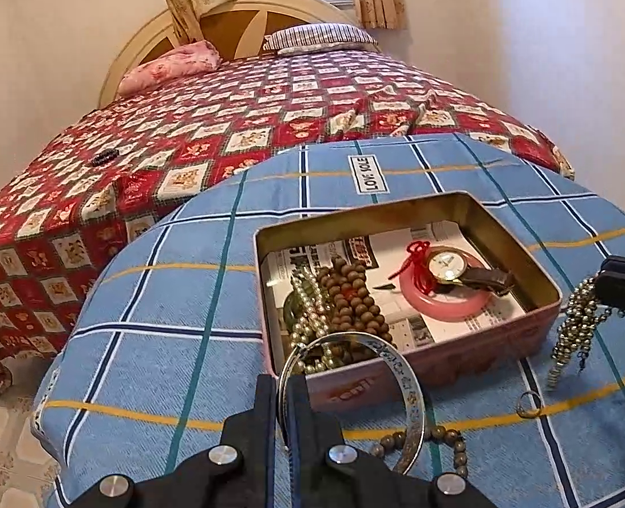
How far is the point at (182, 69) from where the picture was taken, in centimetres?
169 cm.
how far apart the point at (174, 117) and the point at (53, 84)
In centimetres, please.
About 199 cm, straight-line.
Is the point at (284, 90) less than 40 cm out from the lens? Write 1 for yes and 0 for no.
0
